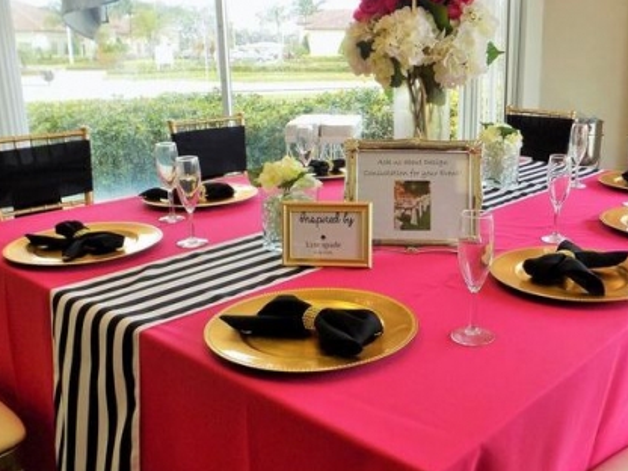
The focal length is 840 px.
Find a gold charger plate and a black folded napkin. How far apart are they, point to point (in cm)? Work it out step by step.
Gold charger plate: pixel (308, 344), depth ~ 132.4 cm
Black folded napkin: pixel (310, 319), depth ~ 136.2 cm
Offset in the image plane ~ 3.7 cm
Depth offset = 136.2 - 132.4 = 3.8 cm
Straight-line distance = sqrt(offset in the image plane**2 + depth offset**2) = sqrt(3.7**2 + 3.8**2) = 5.3 cm
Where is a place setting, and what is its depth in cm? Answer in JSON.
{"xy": [311, 329], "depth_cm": 135.6}
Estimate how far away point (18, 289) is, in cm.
161.6
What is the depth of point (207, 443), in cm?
128.4
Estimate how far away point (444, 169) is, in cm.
177.2
